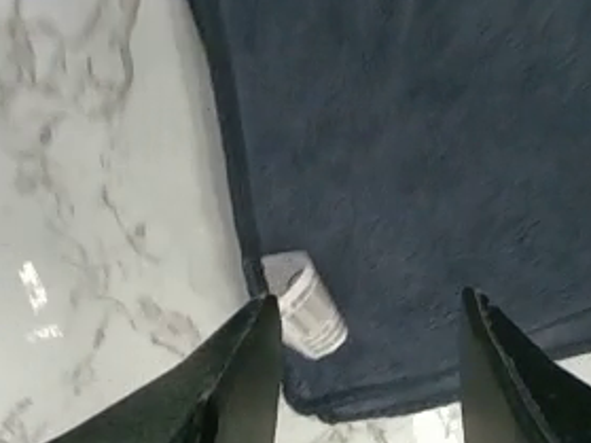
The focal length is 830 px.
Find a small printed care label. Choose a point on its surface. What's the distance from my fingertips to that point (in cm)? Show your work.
Where the fingertips would meet: at (365, 317), depth: about 14.9 cm
Small printed care label: at (312, 325), depth: about 21.4 cm
Forward = object depth - fingertip depth = 21.4 - 14.9 = 6.5 cm
Right of the fingertips: about -1.4 cm
Down from the fingertips: about 1.0 cm
Total distance = sqrt(forward^2 + right^2 + down^2) = sqrt(6.5^2 + (-1.4)^2 + 1.0^2) = 6.7 cm
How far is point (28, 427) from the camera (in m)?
0.218
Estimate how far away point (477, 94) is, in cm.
21.4
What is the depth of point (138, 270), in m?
0.212
